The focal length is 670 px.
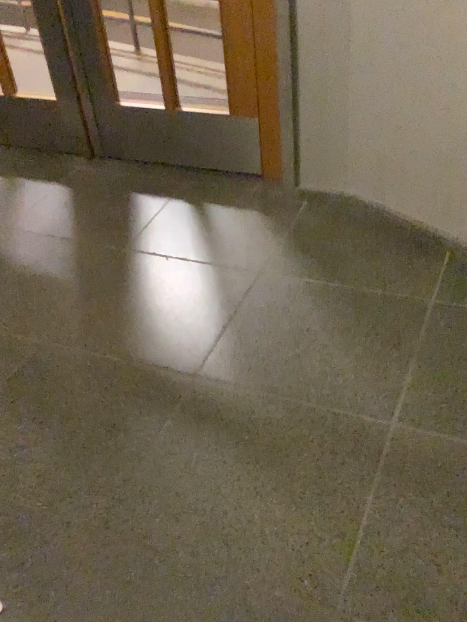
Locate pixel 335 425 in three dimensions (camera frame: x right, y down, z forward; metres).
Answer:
(0.34, 0.38, 2.21)

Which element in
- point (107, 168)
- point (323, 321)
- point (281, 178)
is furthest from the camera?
point (107, 168)

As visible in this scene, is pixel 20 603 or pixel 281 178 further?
pixel 281 178

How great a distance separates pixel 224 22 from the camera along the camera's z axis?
313cm

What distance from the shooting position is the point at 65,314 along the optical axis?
2.81 metres

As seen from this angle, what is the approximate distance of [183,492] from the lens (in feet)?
6.74

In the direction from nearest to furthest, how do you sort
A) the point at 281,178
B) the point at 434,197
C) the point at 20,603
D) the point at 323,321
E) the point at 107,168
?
the point at 20,603, the point at 323,321, the point at 434,197, the point at 281,178, the point at 107,168

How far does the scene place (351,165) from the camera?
3.14 meters

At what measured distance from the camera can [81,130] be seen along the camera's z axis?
3844 millimetres

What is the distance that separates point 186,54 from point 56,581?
4.11 metres

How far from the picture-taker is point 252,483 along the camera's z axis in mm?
2057

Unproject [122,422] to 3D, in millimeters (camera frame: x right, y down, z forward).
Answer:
(-381, 385, 2305)

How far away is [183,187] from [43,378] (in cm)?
145

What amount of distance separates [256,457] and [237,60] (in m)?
1.99

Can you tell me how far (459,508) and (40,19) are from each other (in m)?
3.10

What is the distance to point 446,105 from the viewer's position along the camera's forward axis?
258 cm

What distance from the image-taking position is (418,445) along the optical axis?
6.92ft

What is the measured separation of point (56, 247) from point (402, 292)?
162 cm

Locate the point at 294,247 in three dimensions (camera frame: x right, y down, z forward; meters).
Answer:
(0.27, -0.28, 3.03)

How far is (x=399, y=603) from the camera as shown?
1714 millimetres

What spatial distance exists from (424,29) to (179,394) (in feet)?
5.29

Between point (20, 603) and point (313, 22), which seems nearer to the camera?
point (20, 603)

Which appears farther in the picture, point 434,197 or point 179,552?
point 434,197
